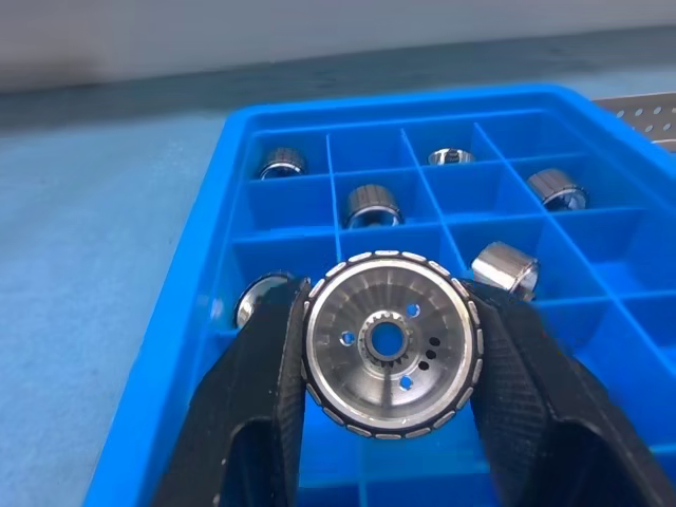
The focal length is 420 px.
1. How far back from the lens is the surface at (95, 283), in inches?
9.8 in from the camera.
2. Camera distance of the surface at (429, 325), in inches?
Approximately 3.5 in.
3. Tell me if the surface at (504, 296) is beyond 2 in from the camera.
yep
4. So how far away from us is the surface at (456, 394) in this picture, in inches?
I'd say 3.2 in.
5. What's the z-distance of the surface at (471, 285) from the camera, in inches?
I'd say 3.7 in.
